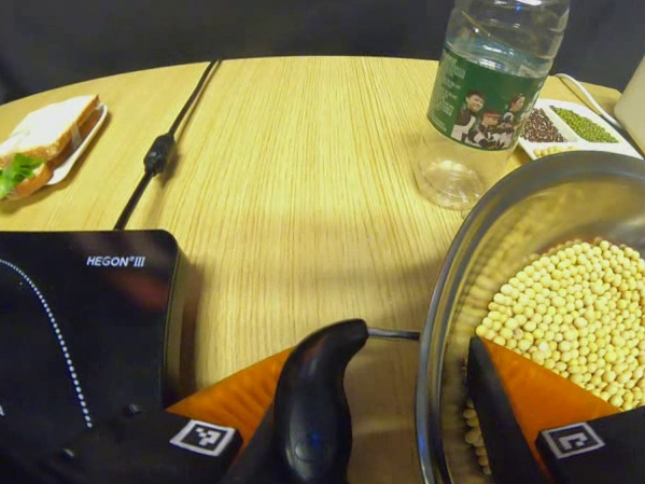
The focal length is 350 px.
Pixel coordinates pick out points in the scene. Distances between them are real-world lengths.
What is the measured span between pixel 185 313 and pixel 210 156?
5.60 inches

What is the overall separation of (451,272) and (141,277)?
4.96 inches

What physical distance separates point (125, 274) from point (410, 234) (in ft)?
0.532

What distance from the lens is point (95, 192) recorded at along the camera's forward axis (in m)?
0.233

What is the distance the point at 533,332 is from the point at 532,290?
2.8 cm

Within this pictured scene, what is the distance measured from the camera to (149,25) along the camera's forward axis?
1.159 feet

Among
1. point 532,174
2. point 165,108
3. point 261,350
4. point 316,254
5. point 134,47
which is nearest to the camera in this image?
point 532,174

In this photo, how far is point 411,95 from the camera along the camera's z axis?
0.313 metres

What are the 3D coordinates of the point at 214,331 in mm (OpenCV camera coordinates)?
(-58, 54, 171)

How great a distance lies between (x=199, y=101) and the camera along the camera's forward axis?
312mm

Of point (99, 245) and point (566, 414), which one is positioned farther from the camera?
point (99, 245)

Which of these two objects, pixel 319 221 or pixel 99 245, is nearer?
pixel 99 245

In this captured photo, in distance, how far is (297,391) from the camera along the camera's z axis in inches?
4.18

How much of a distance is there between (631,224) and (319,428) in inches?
8.44

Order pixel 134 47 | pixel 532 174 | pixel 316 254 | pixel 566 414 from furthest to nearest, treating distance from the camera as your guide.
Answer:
pixel 134 47
pixel 316 254
pixel 532 174
pixel 566 414

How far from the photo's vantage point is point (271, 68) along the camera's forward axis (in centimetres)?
35.7

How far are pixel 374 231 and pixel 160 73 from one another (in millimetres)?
376

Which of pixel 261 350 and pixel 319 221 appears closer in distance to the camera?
pixel 261 350

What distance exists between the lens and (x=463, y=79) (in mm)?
141

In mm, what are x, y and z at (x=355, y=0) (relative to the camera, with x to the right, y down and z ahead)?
(24, -326, 318)

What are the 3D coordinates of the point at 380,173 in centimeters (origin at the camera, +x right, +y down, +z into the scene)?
(4.1, -5.6, 24.1)

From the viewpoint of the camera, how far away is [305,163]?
0.815 ft

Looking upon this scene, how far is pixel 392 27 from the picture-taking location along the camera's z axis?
351mm
